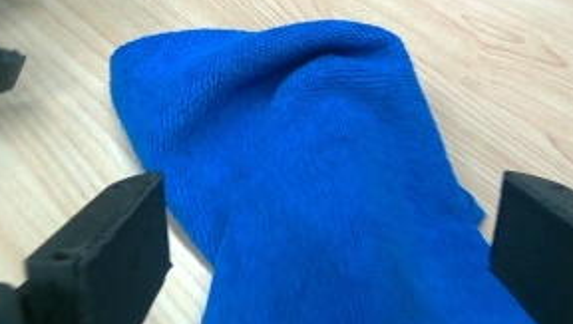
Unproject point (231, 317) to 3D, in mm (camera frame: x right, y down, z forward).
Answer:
(-18, 52, 143)

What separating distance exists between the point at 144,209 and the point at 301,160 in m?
0.090

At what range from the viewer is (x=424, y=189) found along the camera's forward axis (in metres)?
0.172

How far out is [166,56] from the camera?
0.648 ft

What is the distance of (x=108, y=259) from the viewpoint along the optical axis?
7.0 cm

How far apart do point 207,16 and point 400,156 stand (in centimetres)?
14.9

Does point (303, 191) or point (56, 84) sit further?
point (56, 84)

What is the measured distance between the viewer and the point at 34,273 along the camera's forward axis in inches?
2.45

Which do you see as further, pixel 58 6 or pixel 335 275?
pixel 58 6

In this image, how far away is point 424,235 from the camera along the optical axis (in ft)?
0.537

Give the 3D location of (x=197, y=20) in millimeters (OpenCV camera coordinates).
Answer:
(-52, -83, 255)

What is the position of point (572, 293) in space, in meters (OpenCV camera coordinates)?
(0.048, 0.022, 0.072)

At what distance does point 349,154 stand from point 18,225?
144mm

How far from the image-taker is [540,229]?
0.079 meters

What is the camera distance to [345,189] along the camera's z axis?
0.157 metres

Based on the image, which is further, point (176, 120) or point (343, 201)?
point (176, 120)

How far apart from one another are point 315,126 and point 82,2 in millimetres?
187

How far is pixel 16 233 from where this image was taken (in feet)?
0.604

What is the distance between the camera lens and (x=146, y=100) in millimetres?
187

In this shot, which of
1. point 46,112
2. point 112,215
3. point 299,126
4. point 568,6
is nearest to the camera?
point 112,215

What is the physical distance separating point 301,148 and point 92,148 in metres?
0.105

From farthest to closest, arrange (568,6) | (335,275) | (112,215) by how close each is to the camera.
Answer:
1. (568,6)
2. (335,275)
3. (112,215)

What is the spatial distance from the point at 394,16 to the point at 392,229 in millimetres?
146
